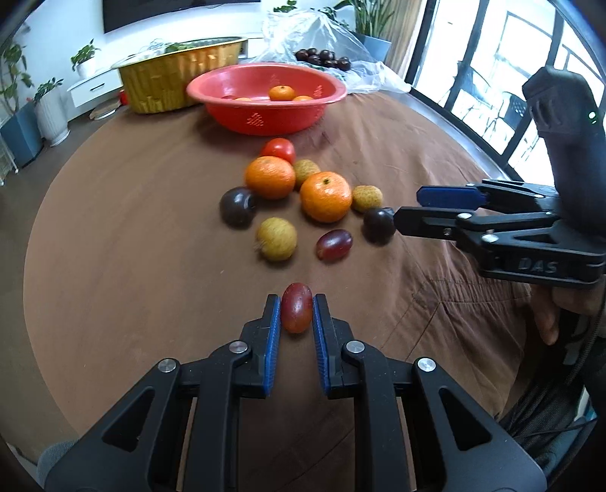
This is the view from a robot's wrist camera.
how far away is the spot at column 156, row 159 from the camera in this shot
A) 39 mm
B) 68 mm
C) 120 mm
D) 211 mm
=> D) 211 mm
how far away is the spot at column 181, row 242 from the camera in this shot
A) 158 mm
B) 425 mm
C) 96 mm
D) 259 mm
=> A) 158 mm
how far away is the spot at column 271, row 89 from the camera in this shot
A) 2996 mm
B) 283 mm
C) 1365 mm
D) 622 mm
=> B) 283 mm
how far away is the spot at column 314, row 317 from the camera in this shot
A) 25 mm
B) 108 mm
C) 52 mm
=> B) 108 mm
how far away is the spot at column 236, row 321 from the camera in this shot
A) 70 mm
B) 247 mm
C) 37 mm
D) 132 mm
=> D) 132 mm
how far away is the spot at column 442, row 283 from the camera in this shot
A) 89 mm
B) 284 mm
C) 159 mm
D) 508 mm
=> C) 159 mm
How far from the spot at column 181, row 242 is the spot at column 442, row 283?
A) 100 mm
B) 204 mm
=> B) 204 mm
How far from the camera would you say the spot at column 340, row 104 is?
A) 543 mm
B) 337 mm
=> B) 337 mm
